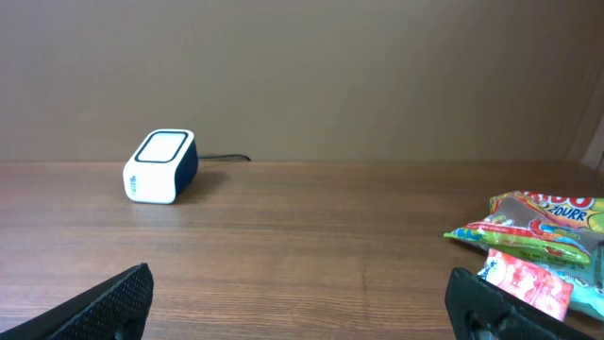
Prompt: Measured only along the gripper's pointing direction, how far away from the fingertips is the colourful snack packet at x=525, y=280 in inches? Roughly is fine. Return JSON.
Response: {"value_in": 6}

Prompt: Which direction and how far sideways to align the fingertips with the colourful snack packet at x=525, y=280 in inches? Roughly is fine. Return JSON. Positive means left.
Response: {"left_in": -8}

